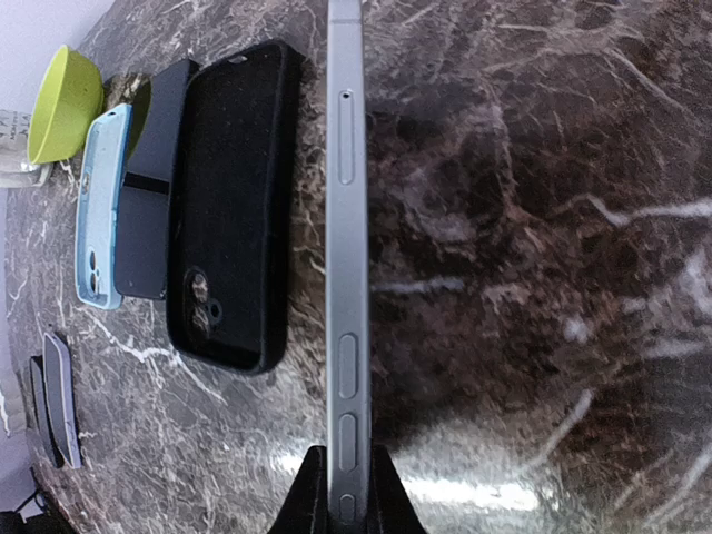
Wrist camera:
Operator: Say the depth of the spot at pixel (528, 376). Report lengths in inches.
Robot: The camera is 4.2 in from the spot at pixel (528, 376).
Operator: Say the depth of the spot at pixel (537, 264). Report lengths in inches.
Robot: Depth: 4.2 in.
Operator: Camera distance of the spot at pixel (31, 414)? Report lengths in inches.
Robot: Maybe 18.6 in.
